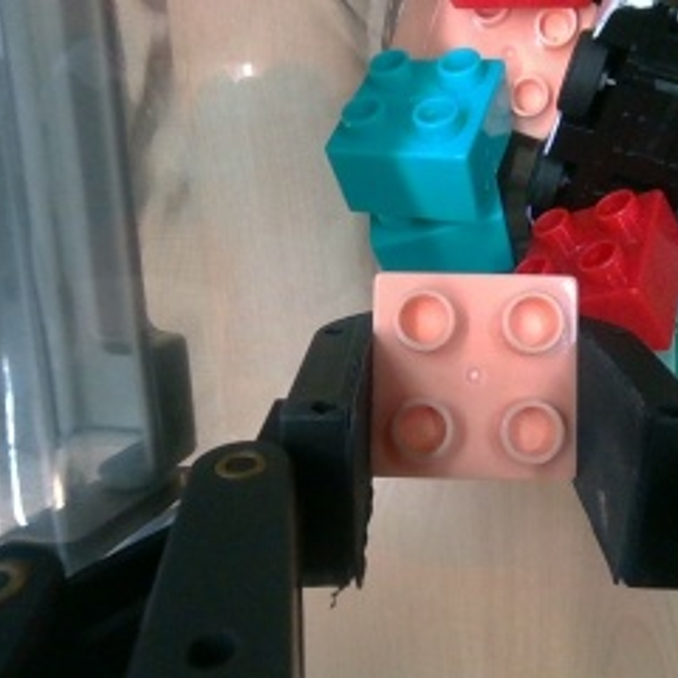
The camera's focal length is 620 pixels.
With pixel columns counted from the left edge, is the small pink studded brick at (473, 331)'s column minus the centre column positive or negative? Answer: positive
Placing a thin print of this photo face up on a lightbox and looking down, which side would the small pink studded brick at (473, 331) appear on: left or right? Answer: right
